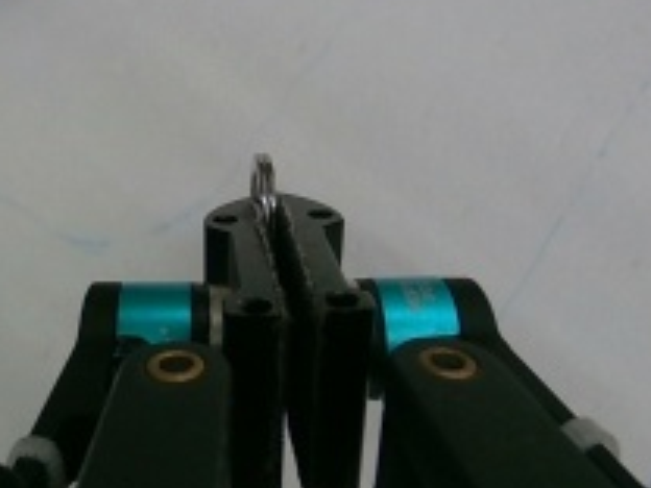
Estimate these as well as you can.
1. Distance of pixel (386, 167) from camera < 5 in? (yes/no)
no
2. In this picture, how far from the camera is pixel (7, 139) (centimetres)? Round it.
17 cm
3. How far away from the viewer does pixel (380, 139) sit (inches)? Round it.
7 in
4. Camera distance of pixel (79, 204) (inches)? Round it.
6 in
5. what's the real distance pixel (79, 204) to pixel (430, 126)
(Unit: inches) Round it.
4 in
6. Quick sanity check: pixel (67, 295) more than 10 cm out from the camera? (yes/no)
yes
